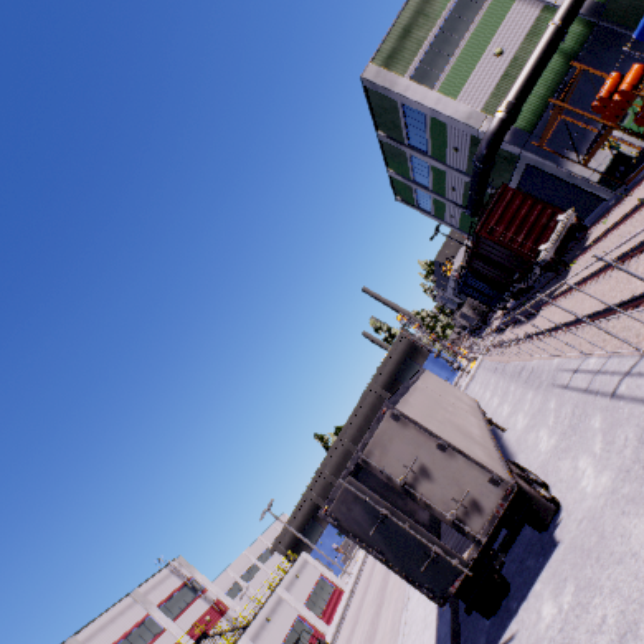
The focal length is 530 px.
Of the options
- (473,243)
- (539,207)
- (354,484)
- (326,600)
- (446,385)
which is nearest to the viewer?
(354,484)

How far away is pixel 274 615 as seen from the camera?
41.4 meters

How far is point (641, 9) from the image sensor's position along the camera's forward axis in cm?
2501

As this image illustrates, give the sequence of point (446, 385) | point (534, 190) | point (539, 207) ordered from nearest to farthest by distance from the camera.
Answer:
point (446, 385) → point (539, 207) → point (534, 190)

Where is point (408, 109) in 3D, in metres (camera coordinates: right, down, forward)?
(5.29, -13.04, 31.15)

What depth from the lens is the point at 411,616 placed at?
55.0 feet

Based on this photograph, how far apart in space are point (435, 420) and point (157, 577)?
154ft

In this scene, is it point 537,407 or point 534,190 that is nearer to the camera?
point 537,407

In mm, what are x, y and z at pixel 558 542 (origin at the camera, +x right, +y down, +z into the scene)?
(4428, 4045, 10511)

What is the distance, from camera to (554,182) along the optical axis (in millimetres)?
30243

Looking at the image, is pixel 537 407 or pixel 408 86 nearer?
pixel 537 407

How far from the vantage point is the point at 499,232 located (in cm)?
2753

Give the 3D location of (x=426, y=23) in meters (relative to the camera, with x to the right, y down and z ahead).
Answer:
(6.08, -17.31, 29.07)

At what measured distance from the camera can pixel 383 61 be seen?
2949cm

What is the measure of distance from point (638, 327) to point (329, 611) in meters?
42.5

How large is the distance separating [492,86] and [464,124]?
2.63m

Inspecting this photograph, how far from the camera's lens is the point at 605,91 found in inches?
759

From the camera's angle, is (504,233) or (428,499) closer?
(428,499)

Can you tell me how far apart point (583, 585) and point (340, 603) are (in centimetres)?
4144

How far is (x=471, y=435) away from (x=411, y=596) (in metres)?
7.95

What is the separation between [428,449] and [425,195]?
1572 inches

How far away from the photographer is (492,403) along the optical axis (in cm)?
2965

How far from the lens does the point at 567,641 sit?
826 cm
